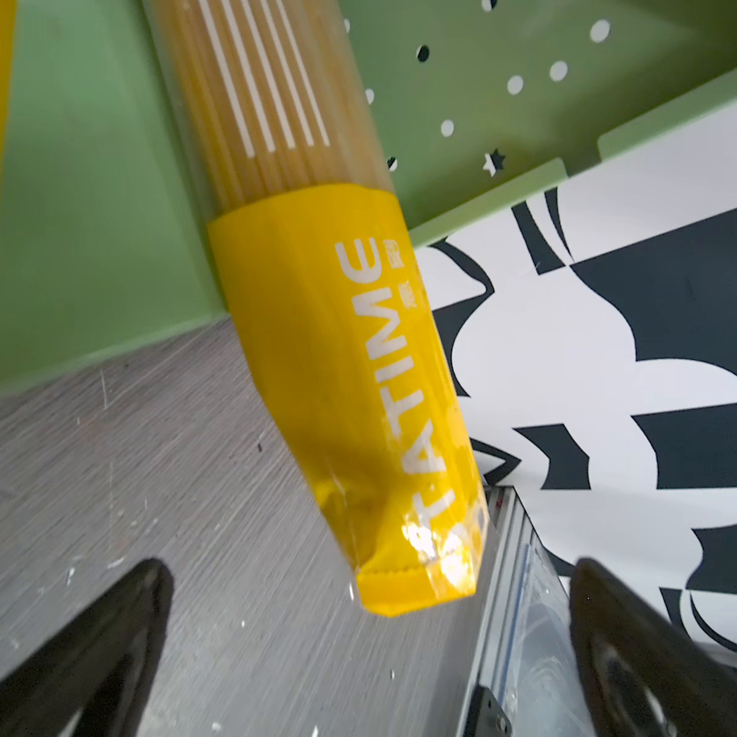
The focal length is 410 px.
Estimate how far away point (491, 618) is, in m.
0.45
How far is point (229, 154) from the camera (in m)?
0.11
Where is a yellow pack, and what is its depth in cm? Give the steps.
Position in the image: (314, 257)
Opposite edges: (294, 191), (419, 608)
Size in the image = sqrt((419 - 294)^2 + (608 - 191)^2) = 435 px
Actual size ≈ 11.4 cm
Distance from the camera = focal length * actual size / size in the image = 410 * 11.4 / 435 = 10.7 cm
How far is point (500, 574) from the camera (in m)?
0.48
